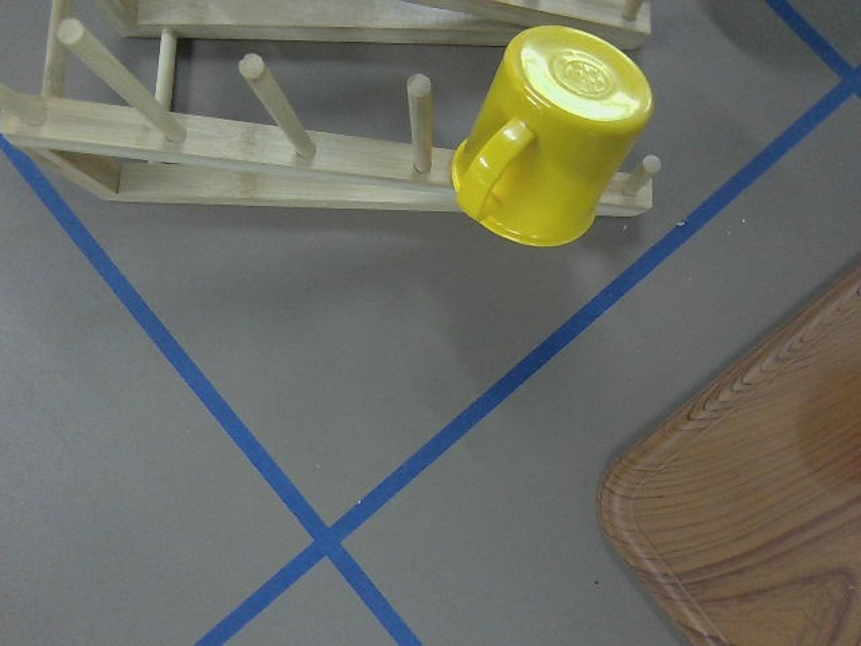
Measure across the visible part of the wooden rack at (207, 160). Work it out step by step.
True span ≈ 19.4 cm
Edge pixels: (43, 90), (449, 177)
Apparent span = √((449 - 43)² + (177 - 90)²) = 415 px
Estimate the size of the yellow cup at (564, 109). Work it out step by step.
True span ≈ 9.3 cm
Edge pixels: (503, 234), (600, 39)
Apparent span = √((600 - 503)² + (234 - 39)²) = 218 px
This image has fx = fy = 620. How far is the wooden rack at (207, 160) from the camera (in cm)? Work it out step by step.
Distance from the camera = focal length × true span / apparent span = 620 × 19.4 / 415 = 29.0 cm
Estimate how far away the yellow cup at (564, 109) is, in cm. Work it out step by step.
Distance from the camera = focal length × true span / apparent span = 620 × 9.3 / 218 = 26.4 cm
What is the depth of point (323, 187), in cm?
34.2
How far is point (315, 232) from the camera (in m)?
0.355
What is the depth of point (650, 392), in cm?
34.3
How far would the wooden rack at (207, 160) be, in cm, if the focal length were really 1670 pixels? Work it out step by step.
Distance from the camera = focal length × true span / apparent span = 1670 × 19.4 / 415 = 78.1 cm
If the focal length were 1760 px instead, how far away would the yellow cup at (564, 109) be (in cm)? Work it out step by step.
Distance from the camera = focal length × true span / apparent span = 1760 × 9.3 / 218 = 75.1 cm
